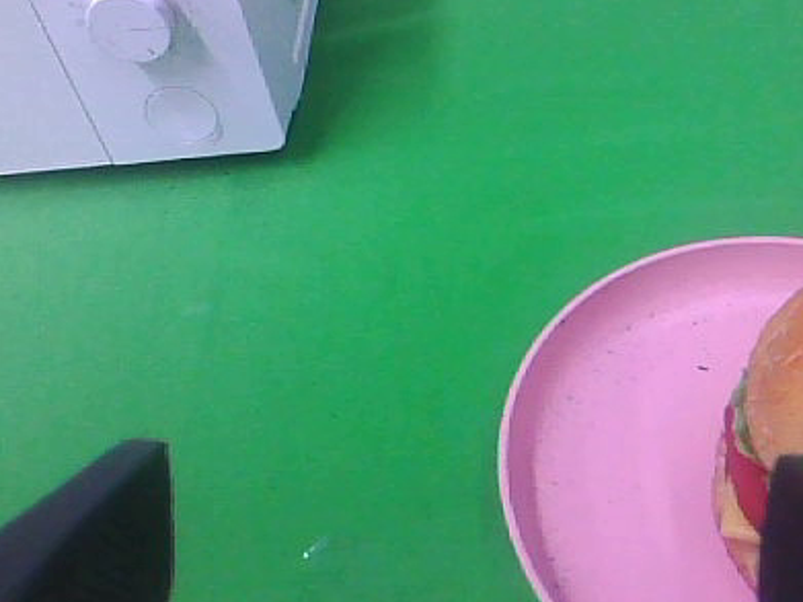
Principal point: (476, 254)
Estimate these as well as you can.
Tell me the x, y, z offset in cm from the gripper's fingertips to the small round button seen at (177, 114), along camera axes x right, y down, z forward.
(-14.8, -9.9, 38.6)

